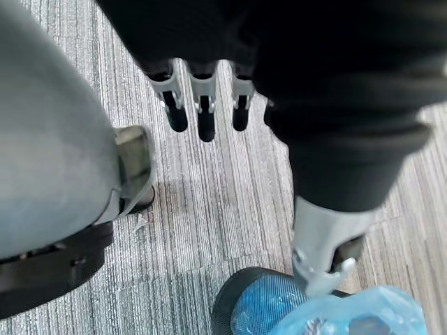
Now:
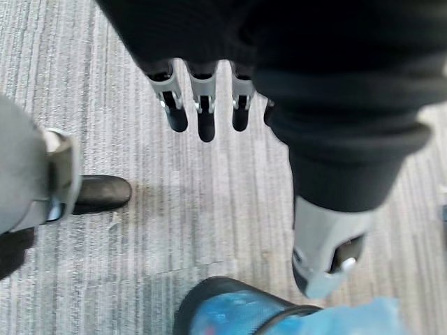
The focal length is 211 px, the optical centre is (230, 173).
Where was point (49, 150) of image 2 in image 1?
moved
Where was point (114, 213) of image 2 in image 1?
[139, 216]
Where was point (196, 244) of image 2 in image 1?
[224, 238]
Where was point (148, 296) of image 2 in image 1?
[182, 294]
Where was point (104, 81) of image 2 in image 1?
[114, 79]
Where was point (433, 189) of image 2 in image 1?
out of view
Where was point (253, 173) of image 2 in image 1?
[274, 160]
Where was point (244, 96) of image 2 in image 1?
on the gripper
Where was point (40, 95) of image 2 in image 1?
hidden
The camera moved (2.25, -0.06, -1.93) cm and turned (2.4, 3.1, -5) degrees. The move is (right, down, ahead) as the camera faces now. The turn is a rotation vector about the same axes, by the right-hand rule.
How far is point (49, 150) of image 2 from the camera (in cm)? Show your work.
Same point in image 1: it moved, so can't triangulate
Depth ≈ 17.5 cm
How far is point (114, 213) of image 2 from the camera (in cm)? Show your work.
Same point in image 1: (139, 216)
Lens distortion: small
Without the rotation = (139, 216) rotated by (-2.4, -3.1, 5) degrees = (120, 218)
Disparity in x = 120 - 114 = 6 px, too small to triangulate
Depth ≈ 39.4 cm
